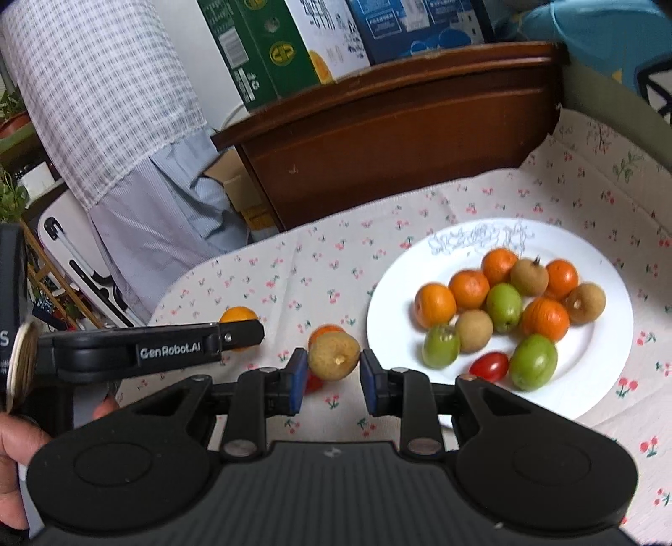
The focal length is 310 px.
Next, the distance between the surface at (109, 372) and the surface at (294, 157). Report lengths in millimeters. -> 380 mm
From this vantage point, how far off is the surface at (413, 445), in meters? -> 0.058 m
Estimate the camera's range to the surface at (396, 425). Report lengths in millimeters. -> 180 mm
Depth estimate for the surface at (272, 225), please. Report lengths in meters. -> 0.658 m
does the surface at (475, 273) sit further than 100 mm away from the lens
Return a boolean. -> true
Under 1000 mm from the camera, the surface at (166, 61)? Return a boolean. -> true
